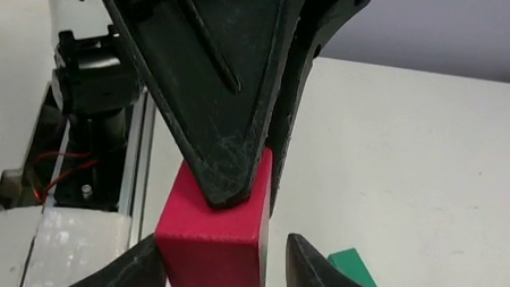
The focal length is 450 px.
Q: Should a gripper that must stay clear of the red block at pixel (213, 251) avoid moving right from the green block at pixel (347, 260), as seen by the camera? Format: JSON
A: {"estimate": "no"}
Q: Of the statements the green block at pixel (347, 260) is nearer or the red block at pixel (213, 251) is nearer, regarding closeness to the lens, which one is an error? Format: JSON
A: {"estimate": "the green block is nearer"}
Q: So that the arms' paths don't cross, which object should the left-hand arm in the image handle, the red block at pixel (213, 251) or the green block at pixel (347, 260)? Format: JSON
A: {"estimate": "the red block"}
